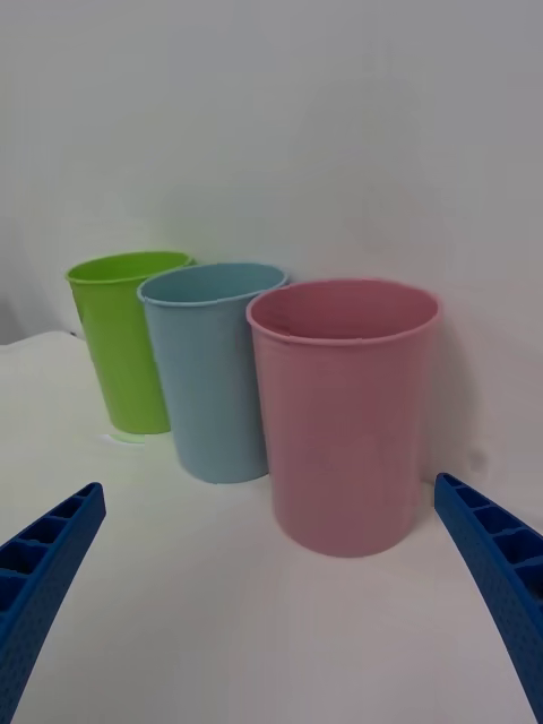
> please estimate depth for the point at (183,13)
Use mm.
Somewhere near 479 millimetres.
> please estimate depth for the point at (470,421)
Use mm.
Somewhere near 439 millimetres.
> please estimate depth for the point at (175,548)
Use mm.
Somewhere near 432 millimetres.
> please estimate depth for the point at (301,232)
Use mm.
Somewhere near 488 millimetres.
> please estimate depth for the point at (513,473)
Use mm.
Somewhere near 428 millimetres.
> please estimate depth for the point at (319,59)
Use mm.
Somewhere near 402 millimetres.
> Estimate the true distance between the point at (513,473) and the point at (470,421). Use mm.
Close to 63 millimetres.
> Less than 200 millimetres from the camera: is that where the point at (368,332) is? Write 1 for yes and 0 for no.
0
